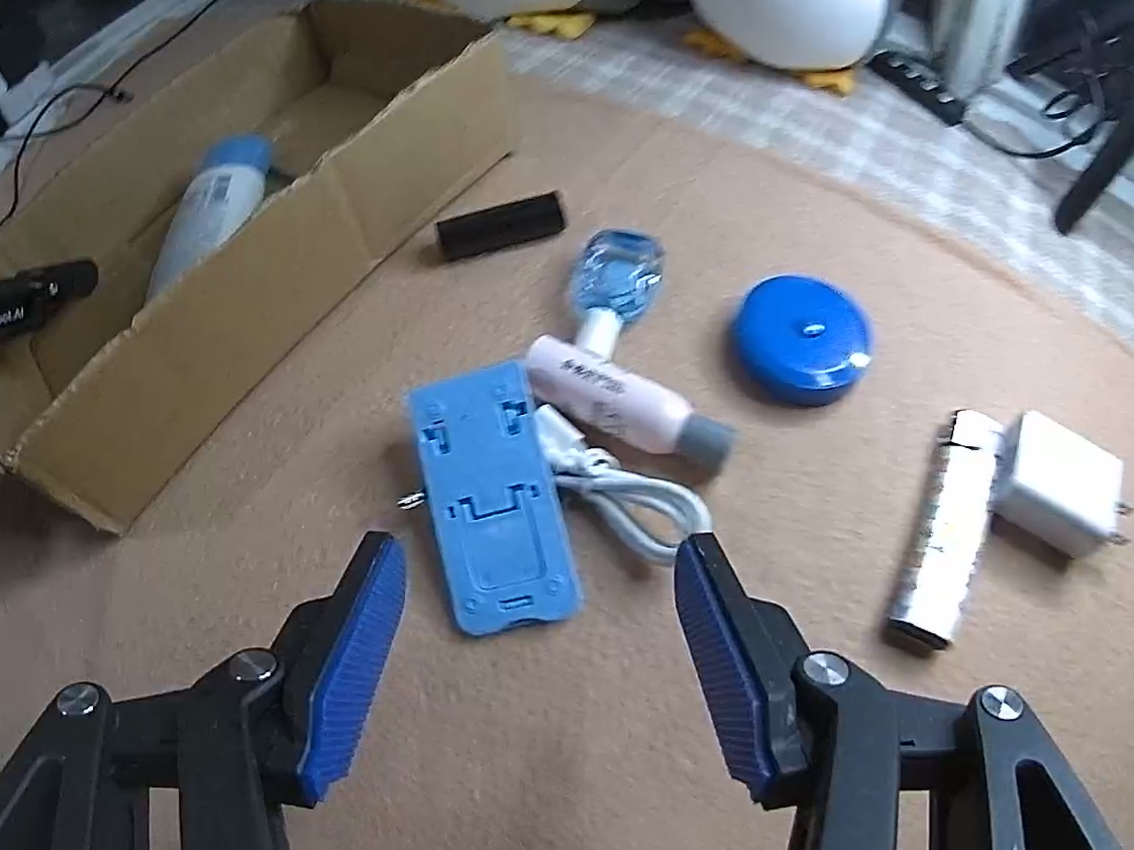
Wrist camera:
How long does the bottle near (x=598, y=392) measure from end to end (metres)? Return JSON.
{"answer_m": 0.070}
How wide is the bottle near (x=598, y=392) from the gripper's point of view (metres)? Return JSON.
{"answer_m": 0.019}
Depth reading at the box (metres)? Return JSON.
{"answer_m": 0.153}
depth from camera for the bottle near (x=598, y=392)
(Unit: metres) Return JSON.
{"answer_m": 0.190}
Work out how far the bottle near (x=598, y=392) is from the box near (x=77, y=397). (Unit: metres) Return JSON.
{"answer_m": 0.163}
